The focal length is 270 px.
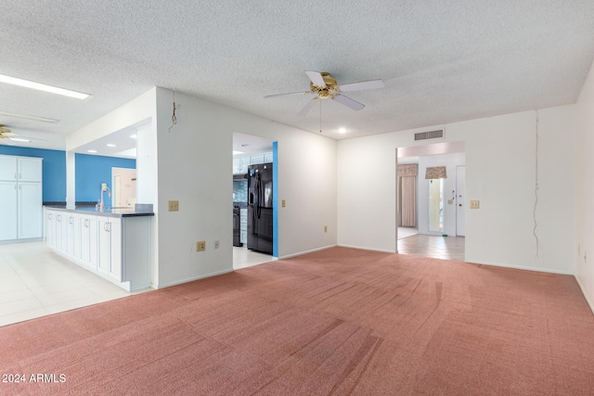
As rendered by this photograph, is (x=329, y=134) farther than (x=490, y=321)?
Yes

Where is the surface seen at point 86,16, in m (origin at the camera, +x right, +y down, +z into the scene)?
(-1.57, -1.36, 2.04)

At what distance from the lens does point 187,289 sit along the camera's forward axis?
11.1ft

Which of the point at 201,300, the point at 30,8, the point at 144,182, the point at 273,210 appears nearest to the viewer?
the point at 30,8

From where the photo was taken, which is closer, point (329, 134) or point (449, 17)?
point (449, 17)

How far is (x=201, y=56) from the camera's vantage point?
2652mm

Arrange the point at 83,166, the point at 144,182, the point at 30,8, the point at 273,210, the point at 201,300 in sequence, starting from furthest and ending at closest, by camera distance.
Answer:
1. the point at 83,166
2. the point at 273,210
3. the point at 144,182
4. the point at 201,300
5. the point at 30,8

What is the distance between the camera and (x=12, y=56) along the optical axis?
260 cm

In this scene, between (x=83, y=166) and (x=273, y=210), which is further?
(x=83, y=166)

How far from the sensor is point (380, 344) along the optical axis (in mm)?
2127

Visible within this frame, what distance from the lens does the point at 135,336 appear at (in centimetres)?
225

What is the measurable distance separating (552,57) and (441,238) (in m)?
6.01

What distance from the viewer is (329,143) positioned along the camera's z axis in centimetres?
629

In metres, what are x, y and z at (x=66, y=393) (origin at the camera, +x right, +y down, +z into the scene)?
(-1.34, 1.14, 1.59)

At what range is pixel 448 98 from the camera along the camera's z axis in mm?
3785

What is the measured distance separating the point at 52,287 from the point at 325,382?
3732mm

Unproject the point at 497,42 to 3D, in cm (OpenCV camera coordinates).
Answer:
(174, -136, 238)

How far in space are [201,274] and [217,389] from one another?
241 centimetres

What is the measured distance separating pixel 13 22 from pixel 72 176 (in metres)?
5.25

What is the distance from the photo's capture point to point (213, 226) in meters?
4.02

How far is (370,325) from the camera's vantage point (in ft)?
8.03

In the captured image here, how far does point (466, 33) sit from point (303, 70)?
1491 mm

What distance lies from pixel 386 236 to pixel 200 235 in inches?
149
